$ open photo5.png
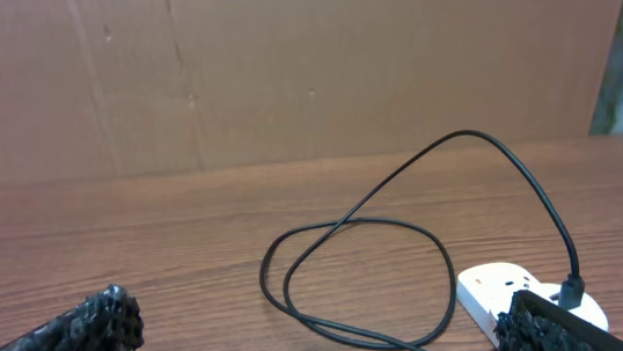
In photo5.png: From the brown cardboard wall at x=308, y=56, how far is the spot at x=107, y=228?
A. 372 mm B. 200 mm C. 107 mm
A
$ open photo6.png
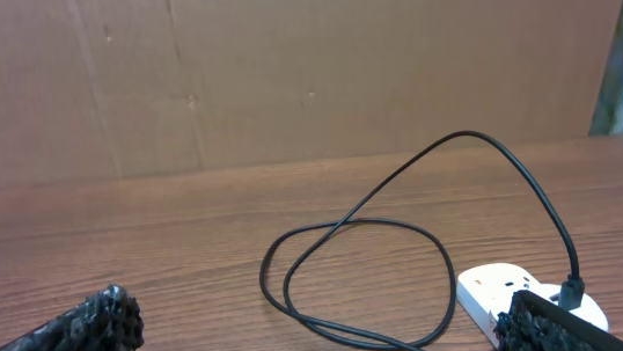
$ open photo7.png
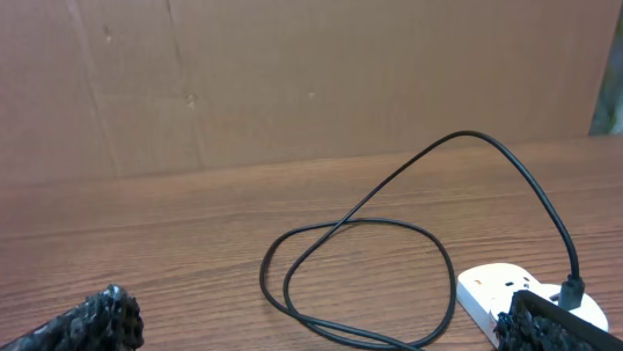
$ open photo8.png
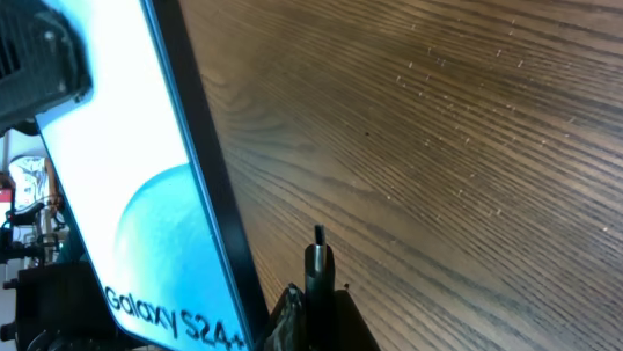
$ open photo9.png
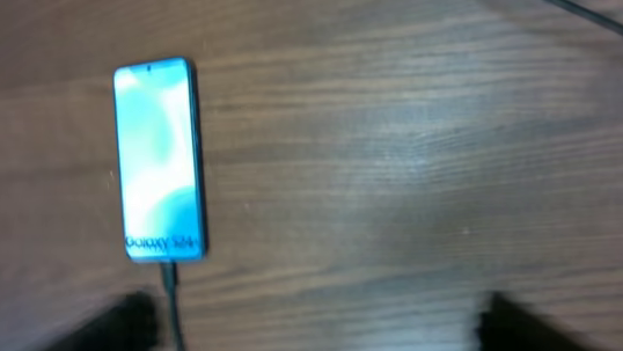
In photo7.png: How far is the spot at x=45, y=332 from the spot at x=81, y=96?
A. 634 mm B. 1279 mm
A
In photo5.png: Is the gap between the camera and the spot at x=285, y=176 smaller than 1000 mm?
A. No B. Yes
B
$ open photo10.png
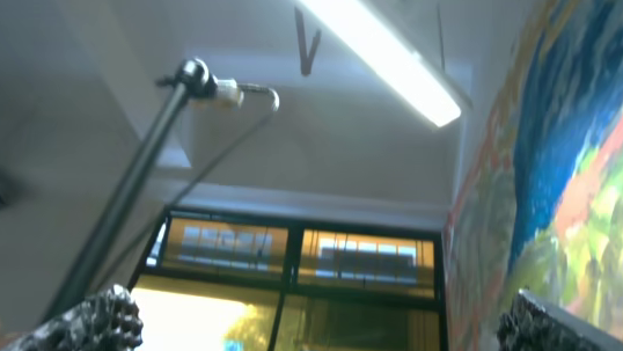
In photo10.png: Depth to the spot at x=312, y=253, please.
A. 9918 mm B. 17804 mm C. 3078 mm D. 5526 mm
C
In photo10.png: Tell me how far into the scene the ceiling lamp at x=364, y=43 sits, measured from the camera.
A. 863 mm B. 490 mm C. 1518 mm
C
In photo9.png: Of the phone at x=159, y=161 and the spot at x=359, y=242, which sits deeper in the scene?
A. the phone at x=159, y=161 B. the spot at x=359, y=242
A
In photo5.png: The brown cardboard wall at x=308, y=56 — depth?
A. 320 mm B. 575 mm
B
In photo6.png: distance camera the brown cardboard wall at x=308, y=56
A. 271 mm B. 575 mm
B
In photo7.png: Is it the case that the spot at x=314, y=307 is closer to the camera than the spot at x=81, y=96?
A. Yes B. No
A
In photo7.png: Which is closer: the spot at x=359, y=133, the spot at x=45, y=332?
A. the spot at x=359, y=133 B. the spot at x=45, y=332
B
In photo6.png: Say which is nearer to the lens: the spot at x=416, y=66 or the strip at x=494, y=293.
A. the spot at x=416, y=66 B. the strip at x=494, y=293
B
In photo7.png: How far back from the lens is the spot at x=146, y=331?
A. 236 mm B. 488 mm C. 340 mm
C
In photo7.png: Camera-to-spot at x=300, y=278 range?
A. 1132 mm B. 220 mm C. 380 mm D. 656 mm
C
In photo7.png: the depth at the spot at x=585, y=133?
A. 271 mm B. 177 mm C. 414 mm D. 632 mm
D
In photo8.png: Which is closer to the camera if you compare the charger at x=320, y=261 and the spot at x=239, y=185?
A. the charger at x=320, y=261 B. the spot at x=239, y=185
A
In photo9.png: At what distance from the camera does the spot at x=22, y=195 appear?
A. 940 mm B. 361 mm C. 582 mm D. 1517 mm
B
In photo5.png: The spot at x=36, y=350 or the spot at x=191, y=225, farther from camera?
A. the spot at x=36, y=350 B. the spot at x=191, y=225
B
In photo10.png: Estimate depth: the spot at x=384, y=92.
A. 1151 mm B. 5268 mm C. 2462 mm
C
